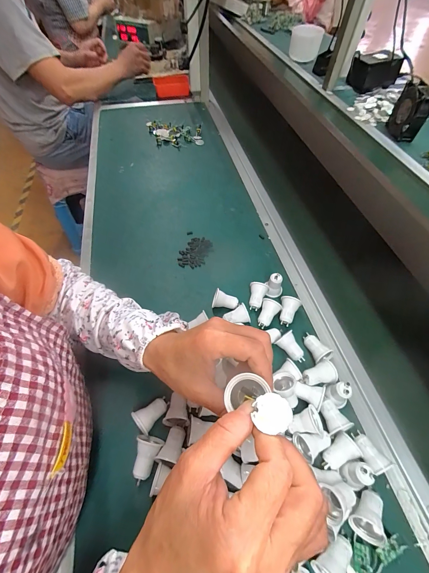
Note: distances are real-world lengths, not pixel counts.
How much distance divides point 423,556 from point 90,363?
0.45 meters

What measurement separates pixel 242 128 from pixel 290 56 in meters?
0.69

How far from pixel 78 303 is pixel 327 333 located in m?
0.36

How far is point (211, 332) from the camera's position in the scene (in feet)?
0.67

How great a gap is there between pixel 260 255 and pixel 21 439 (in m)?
0.44

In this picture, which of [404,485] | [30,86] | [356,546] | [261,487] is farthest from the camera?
[30,86]

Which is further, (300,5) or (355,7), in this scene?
(300,5)

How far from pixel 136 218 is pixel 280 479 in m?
0.56

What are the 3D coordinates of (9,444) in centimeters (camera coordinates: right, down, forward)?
(-13.0, 10.0, 16.1)

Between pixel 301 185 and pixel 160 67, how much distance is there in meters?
0.94

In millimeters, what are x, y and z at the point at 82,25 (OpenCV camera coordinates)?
(-665, -1309, 1270)

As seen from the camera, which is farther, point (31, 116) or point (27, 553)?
point (31, 116)

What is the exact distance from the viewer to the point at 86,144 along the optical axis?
107.6 centimetres

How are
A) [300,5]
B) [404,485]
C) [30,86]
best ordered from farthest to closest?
[300,5], [30,86], [404,485]

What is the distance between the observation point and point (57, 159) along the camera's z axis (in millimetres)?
1123

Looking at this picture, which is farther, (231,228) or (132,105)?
(132,105)

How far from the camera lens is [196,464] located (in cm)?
14.5

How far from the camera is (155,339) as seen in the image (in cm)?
24.4

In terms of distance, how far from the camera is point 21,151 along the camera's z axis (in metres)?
1.45

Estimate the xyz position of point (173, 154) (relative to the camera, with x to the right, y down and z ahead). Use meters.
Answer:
(-0.116, -0.375, 0.719)

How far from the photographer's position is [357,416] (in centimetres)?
34.1

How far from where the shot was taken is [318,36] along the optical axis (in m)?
1.03

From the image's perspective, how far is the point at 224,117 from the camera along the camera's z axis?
2.808 feet
